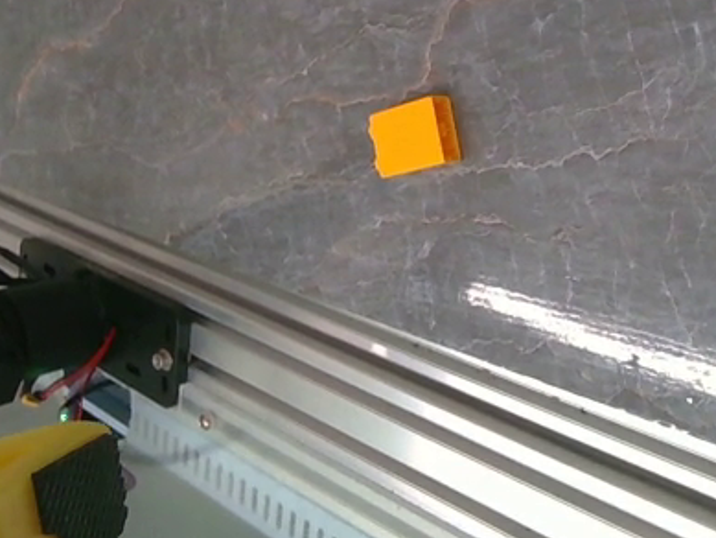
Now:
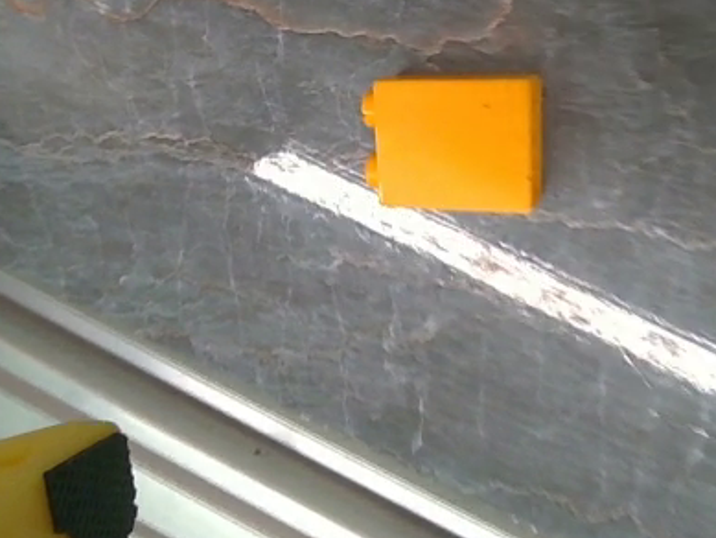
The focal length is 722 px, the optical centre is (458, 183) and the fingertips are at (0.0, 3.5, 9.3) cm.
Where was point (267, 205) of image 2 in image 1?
[344, 199]
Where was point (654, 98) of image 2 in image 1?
[500, 93]
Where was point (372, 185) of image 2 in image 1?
[379, 168]
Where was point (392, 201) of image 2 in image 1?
[388, 175]
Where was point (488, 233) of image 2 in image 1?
[441, 186]
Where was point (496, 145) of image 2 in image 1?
[423, 131]
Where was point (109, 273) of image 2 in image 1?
[279, 258]
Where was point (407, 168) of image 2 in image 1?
[390, 155]
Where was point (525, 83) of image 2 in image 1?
[430, 98]
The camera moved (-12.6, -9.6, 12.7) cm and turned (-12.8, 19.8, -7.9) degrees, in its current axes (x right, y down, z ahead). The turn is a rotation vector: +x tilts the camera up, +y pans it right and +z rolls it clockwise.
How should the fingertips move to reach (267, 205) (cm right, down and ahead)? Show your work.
Same point in image 1: (344, 199)
Lens distortion: small
With the camera's turn undone = (344, 199) rotated by (12.8, -19.8, 7.9) degrees = (65, -12)
Shift in y = -12 - 205 = -217 px
Pixels from centre = -12 - 183 = -195 px
Depth = (focal length × move down - pixels from centre × move ahead) / shift = (722 × (-9.6) - (-195) × 12.7) / (-217) = (-6931.2 - (-2476.5)) / (-217) = -4454.7 / (-217) = 20.5 cm
Right of the camera = (x - centre x) × depth / focal length = (267 - 458) × 20.5 / 722 = -5.4 cm
Down from the camera = (y - centre y) × depth / focal length = (205 - 183) × 20.5 / 722 = 0.6 cm
Offset = (right, down, depth) - fingertips = (-5.4, 0.6, 20.5) - (0.0, 3.5, 9.3) = (-5.4, -2.9, 11.2) cm
Would closing now pinch that exact spot? no
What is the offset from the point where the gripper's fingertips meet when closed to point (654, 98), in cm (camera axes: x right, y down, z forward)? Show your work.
Same point in image 1: (500, 93)
Lens distortion: small
With the camera's turn undone = (500, 93) rotated by (12.8, -19.8, 7.9) degrees = (265, -98)
Shift in x = 265 - 654 = -389 px
Pixels from centre = 265 - 458 = -193 px
Depth = (focal length × move right - pixels from centre × move ahead) / shift = (722 × (-12.6) - (-193) × 12.7) / (-389) = (-9097.2 - (-2451.1)) / (-389) = -6646.1 / (-389) = 17.1 cm
Right of the camera = (x - centre x) × depth / focal length = (654 - 458) × 17.1 / 722 = 4.6 cm
Down from the camera = (y - centre y) × depth / focal length = (98 - 183) × 17.1 / 722 = -2.0 cm
Offset = (right, down, depth) - fingertips = (4.6, -2.0, 17.1) - (0.0, 3.5, 9.3) = (4.6, -5.5, 7.8) cm
Would closing now pinch that exact spot? no
